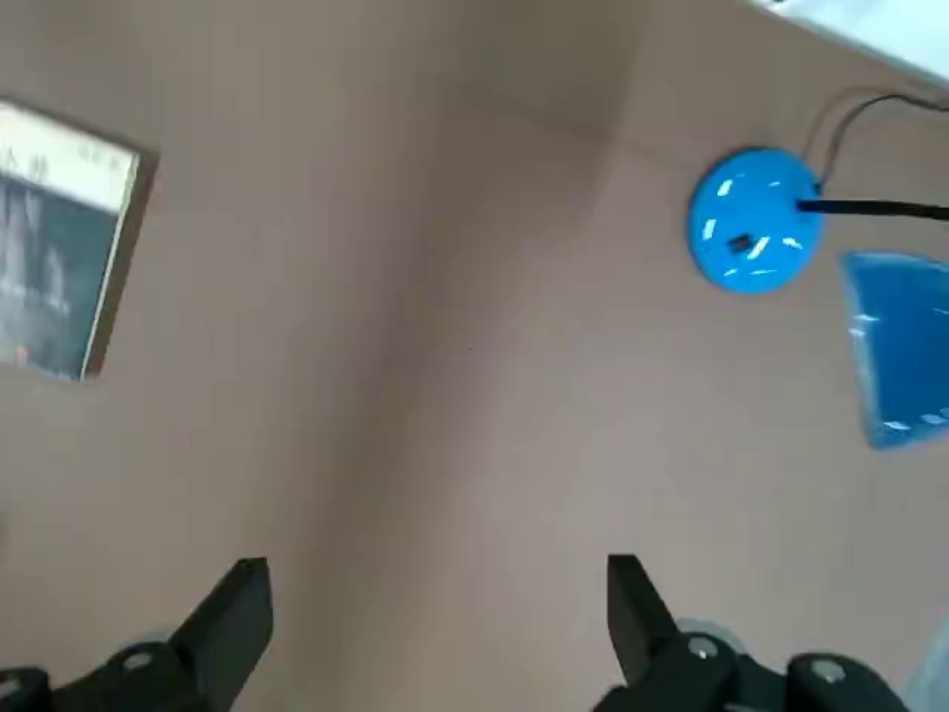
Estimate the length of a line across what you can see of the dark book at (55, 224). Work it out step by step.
True size ≈ 21.6 cm
Opposite edges: (21, 364), (80, 124)
Size in the image = √((80 − 21)² + (364 − 124)²) = 247 px
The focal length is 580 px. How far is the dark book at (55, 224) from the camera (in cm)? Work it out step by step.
Depth = focal length × true size ÷ size in the image = 580 × 21.6 ÷ 247 = 50.7 cm
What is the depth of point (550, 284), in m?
0.559
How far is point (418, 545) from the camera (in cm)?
60.8
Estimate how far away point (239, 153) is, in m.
0.497
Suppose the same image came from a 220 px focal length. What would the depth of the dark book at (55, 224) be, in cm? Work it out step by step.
Depth = focal length × true size ÷ size in the image = 220 × 21.6 ÷ 247 = 19.2 cm
